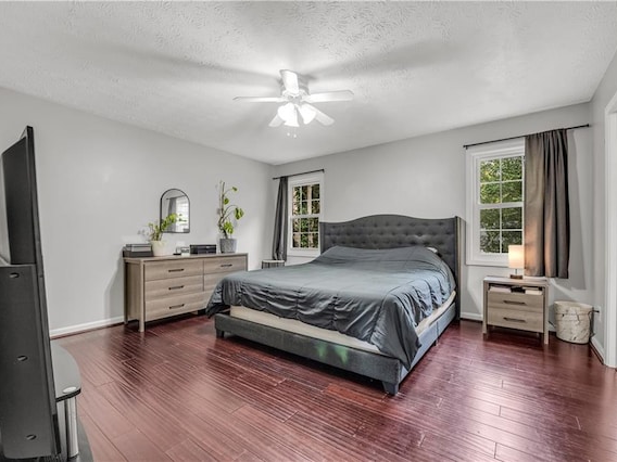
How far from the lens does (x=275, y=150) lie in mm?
5102

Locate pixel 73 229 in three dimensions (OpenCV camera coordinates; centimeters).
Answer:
(-266, -2, 348)

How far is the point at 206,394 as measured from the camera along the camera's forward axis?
214 cm

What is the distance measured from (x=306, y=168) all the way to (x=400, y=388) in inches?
167

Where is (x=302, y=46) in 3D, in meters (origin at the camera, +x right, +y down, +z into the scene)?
(-0.04, -1.39, 2.28)

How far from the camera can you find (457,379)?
7.69 feet

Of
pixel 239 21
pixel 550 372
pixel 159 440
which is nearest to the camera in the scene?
pixel 159 440

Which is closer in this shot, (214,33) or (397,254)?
(214,33)

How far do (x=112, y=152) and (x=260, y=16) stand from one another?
2.83 meters

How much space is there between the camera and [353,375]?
7.96ft

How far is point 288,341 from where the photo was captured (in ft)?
8.81

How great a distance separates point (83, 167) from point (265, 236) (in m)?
3.17

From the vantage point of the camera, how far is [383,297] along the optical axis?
2228mm

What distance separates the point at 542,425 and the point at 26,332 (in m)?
2.43

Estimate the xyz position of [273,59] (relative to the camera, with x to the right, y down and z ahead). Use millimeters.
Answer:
(-282, -1380, 2450)

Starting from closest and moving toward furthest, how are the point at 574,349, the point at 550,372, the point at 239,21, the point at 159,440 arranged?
the point at 159,440
the point at 239,21
the point at 550,372
the point at 574,349

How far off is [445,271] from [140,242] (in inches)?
154

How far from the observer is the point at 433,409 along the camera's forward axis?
1.94 meters

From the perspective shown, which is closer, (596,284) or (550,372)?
(550,372)

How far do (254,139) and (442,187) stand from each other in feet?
9.08

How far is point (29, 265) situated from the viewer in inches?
26.7

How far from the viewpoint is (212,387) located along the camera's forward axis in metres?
2.23

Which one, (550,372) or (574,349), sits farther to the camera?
(574,349)
